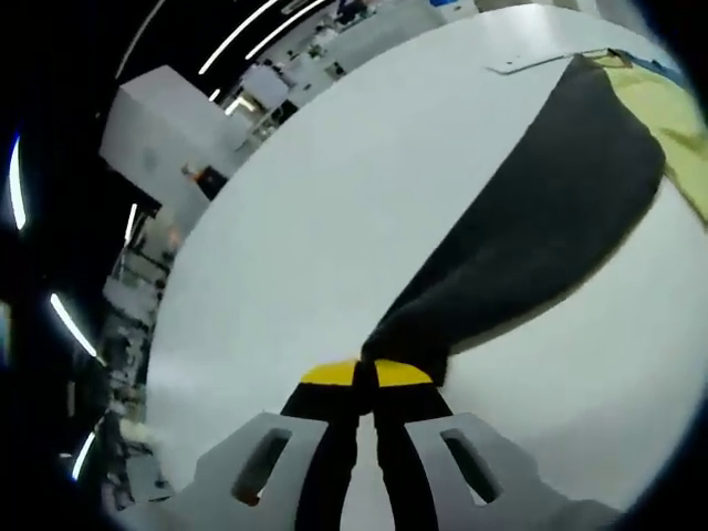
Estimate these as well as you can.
The spot at (288, 160): less than 70 cm from camera?
Yes.
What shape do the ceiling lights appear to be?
Long, thin strips
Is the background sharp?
No, the background is blurry and distorted by the wide-angle lens.
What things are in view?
A gripper with yellow tips, dark grey fabric, some yellow fabric, a white table, and a cluttered room with ceiling lights.
